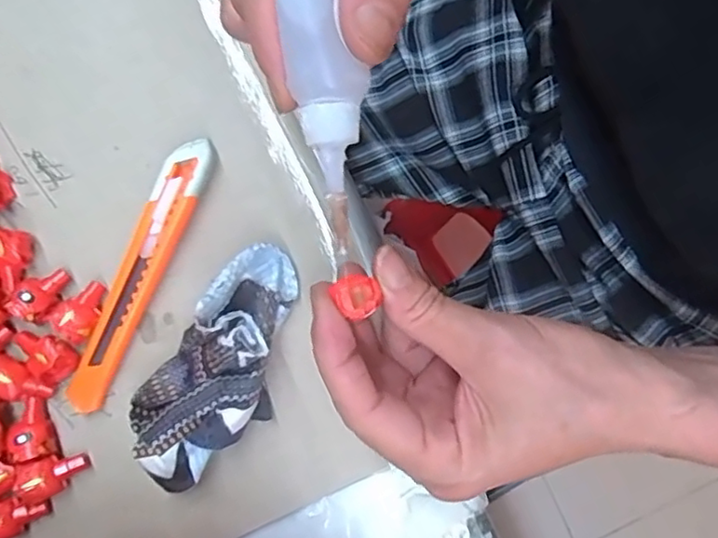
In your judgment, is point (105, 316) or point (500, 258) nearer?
point (105, 316)

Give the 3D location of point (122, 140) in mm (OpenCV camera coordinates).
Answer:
(-104, -57, 282)

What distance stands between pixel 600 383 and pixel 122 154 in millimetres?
219

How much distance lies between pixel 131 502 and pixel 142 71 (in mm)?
186

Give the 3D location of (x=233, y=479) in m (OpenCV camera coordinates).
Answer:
(-0.052, 0.087, 0.261)

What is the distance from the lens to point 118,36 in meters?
0.288

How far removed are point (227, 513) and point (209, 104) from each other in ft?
0.576

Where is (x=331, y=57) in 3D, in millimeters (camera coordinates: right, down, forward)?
(-8, -59, 175)

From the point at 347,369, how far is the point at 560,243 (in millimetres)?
244

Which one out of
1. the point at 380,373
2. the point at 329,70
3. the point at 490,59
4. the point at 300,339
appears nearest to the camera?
the point at 329,70

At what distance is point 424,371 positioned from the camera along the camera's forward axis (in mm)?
245

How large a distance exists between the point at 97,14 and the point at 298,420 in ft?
0.664

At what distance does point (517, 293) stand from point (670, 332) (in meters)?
0.106

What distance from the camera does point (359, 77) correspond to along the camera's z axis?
0.180 m

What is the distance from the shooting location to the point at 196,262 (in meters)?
0.275

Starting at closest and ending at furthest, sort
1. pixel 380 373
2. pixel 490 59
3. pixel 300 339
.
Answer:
1. pixel 380 373
2. pixel 300 339
3. pixel 490 59

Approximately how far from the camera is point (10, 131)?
284 millimetres

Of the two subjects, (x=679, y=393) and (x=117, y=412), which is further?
(x=117, y=412)

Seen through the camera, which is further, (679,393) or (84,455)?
(84,455)

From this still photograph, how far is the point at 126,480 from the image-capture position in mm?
263

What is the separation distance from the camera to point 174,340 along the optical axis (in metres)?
0.271

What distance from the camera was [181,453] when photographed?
249mm

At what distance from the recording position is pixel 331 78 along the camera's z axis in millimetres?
177
